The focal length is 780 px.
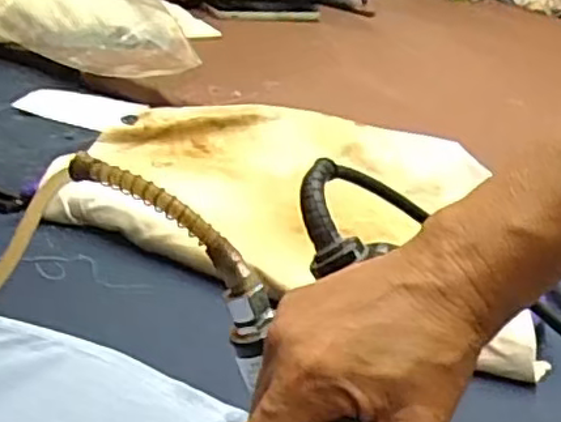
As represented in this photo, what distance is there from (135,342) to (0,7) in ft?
1.755

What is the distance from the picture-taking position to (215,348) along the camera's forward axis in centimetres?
49.8

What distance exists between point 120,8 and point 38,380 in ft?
1.871

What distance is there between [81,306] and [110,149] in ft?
0.730

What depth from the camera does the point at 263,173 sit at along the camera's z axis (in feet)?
2.232

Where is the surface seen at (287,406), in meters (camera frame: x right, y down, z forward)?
(0.002, 0.069, 0.271)

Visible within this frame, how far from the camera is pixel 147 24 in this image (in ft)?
2.989

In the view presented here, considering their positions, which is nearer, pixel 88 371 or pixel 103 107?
pixel 88 371

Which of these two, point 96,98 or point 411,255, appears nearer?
point 411,255

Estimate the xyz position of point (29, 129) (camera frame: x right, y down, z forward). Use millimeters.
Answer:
(-248, -80, 754)

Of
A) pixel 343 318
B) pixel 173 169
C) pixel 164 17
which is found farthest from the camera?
pixel 164 17

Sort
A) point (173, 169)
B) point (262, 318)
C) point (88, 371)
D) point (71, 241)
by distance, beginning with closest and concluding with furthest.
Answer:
point (262, 318), point (88, 371), point (71, 241), point (173, 169)

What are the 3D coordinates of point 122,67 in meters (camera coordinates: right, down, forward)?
(-0.170, -0.155, 0.828)

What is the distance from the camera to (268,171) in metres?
0.681

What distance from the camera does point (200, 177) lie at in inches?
26.03

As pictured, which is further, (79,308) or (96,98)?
(96,98)

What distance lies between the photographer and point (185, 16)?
100.6 centimetres

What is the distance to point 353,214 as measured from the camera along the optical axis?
0.623 meters

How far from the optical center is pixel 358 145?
715 mm

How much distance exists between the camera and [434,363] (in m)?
0.281

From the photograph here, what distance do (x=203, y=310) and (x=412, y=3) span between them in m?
1.023

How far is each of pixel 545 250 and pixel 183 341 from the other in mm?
268

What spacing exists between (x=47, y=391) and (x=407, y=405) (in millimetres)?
251
